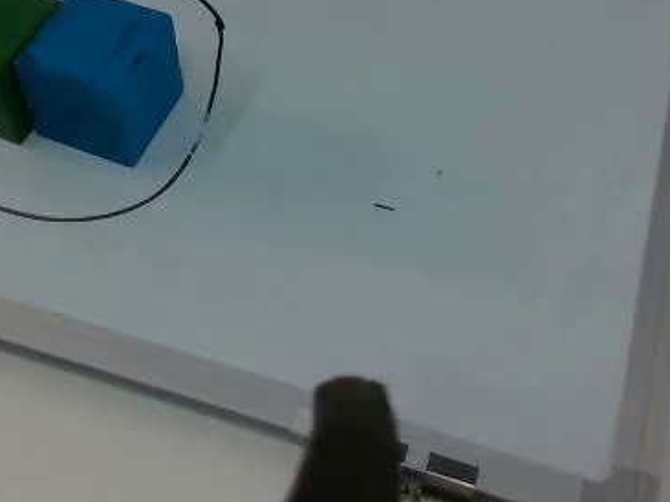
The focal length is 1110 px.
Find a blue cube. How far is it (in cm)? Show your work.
Location: (97, 68)
Edge pixels: (26, 46), (176, 100)
Apparent size = sqrt((176 - 26)^2 + (100 - 46)^2) = 159 px
Real size: about 7.2 cm
Distance = focal length * real size / apparent size = 1110 * 7.2 / 159 = 50.3 cm
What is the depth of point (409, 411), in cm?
41.4
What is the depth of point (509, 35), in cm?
53.5
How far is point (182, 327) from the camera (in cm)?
44.1
